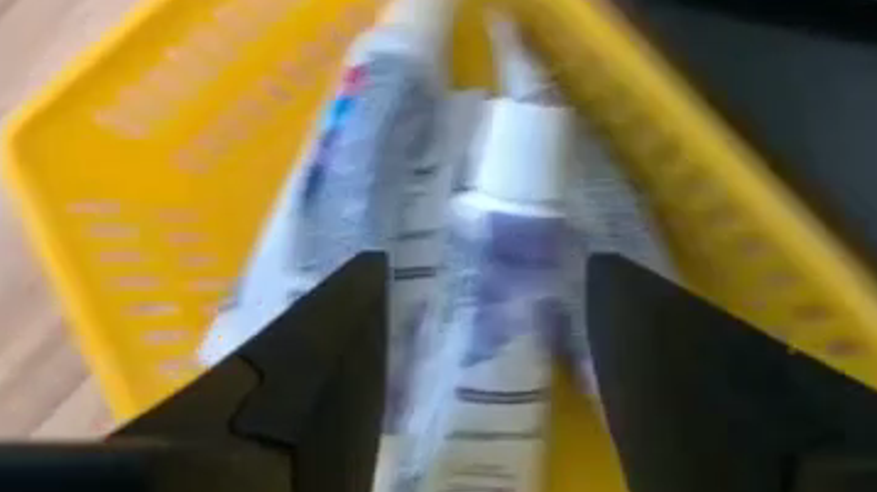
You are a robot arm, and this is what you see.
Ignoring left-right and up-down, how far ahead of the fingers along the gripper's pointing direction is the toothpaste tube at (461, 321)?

32 mm

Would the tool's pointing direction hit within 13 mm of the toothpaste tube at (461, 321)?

no

